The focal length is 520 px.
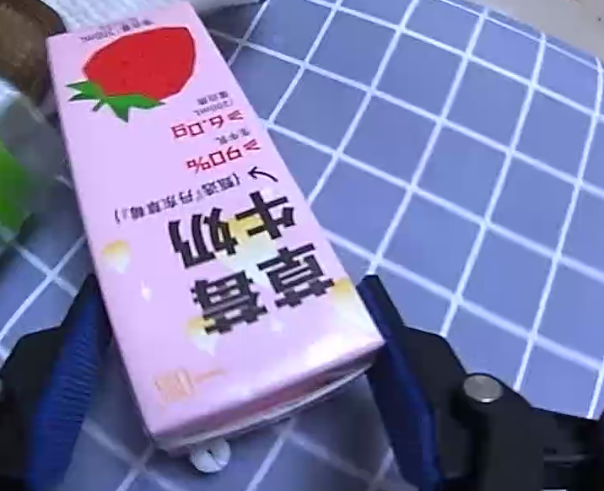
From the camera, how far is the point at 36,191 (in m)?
0.13

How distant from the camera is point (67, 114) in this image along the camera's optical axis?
4.69 inches

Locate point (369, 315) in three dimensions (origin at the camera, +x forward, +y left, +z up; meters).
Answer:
(0.102, -0.013, -0.014)

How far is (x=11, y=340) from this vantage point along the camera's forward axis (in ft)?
0.41

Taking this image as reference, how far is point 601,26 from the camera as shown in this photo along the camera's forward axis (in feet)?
4.01

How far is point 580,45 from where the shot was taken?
3.775 feet

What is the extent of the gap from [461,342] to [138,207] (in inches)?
3.58

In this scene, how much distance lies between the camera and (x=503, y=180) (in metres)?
0.16

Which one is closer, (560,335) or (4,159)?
(4,159)

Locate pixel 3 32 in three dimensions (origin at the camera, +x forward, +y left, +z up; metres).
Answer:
(0.127, 0.089, 0.062)

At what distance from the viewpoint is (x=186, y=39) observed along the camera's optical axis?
0.14 meters

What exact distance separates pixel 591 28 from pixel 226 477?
4.997 feet

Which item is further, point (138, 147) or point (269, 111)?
point (269, 111)

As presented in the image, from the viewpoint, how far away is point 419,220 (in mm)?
154

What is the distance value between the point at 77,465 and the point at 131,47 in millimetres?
114

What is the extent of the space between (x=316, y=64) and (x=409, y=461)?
14.2cm

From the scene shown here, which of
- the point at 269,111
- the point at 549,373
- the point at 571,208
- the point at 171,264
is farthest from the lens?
the point at 269,111

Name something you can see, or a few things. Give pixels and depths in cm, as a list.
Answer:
- blue checked tablecloth [532, 154]: 16.0 cm
- pink strawberry milk carton [212, 230]: 10.8 cm
